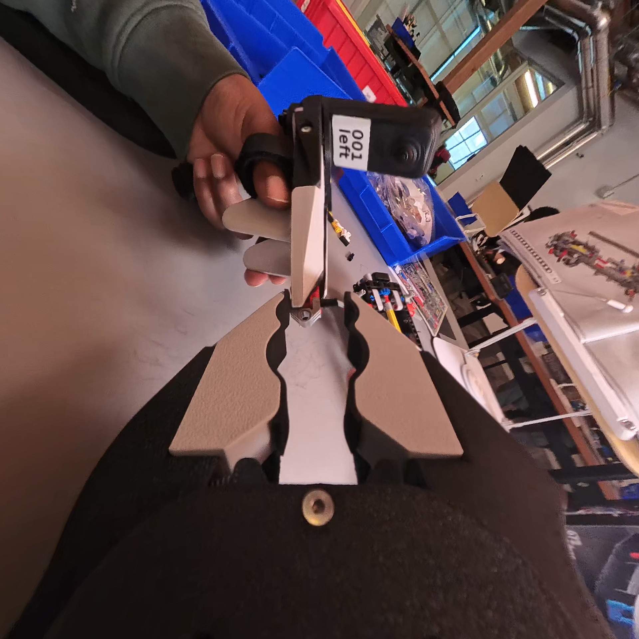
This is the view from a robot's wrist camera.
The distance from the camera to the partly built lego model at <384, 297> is 27.5 cm.
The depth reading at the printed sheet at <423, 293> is 55.5 cm.
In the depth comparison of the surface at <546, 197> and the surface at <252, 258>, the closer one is the surface at <252, 258>.
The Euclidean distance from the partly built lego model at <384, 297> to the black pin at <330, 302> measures 14.5 cm.
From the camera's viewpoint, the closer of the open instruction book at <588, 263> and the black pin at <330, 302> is the black pin.
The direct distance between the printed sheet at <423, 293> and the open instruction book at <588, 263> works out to 24.5 cm.
